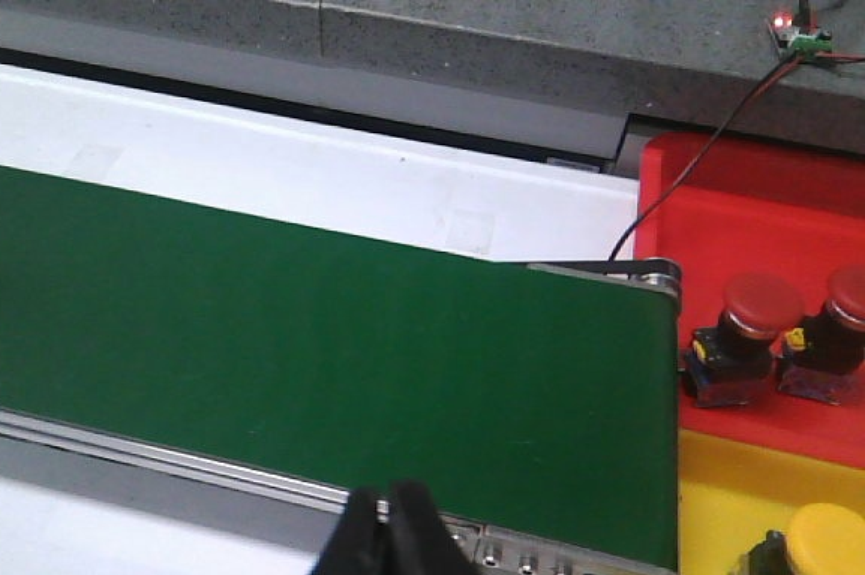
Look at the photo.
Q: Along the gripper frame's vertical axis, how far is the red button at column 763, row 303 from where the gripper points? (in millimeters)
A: 38 down
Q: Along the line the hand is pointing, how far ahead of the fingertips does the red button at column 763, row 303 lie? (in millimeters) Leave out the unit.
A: 247
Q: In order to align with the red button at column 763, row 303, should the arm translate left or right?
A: right
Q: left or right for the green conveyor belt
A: left
